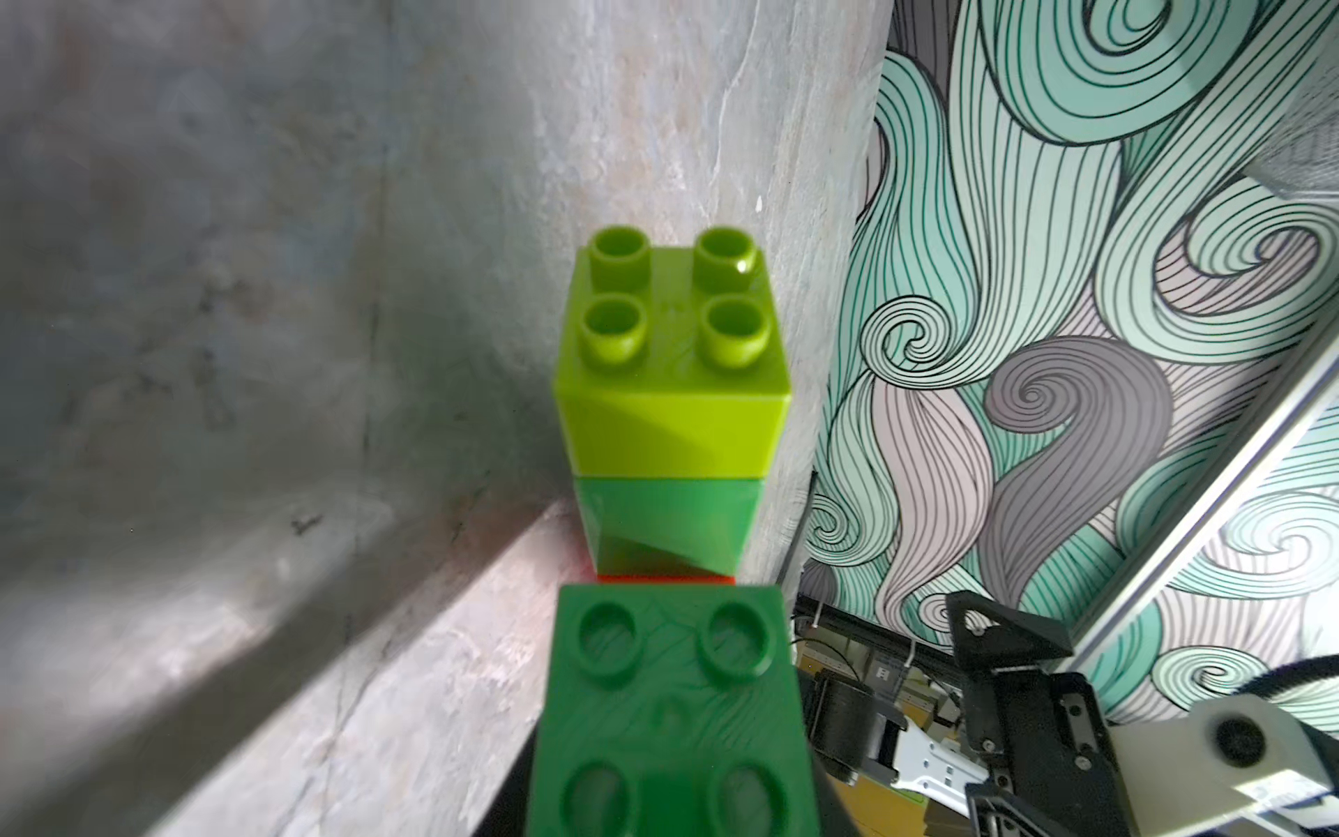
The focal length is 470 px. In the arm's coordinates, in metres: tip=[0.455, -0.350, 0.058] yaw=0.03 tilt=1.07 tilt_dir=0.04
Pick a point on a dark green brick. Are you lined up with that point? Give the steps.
Dark green brick: at (670, 711)
Going straight down, the gripper lands at: (493, 603)
Error right in the picture ≈ -0.022 m (measured in the arm's xy plane; from this camera angle, the point appears right of the landing spot)
Error up in the picture ≈ 0.033 m (measured in the arm's xy plane; from this camera angle, the point appears below the landing spot)
Picture right, in the arm's axes = (cos(yaw), sin(yaw)) = (cos(0.03), sin(0.03)) = (1.000, 0.030)
Picture up, in the arm's axes = (-sin(yaw), cos(yaw)) = (-0.030, 1.000)
Move = error right · picture right + error up · picture up = -0.022 · (1.000, 0.030) + 0.033 · (-0.030, 1.000) = (-0.023, 0.032) m
Target = tip + move = (0.455, -0.350) + (-0.023, 0.032) = (0.432, -0.318) m
Distance to move = √((-0.023)² + 0.032²) = 0.039 m
Lined up (within 0.02 m)? 0.039 ≥ 0.02, so no
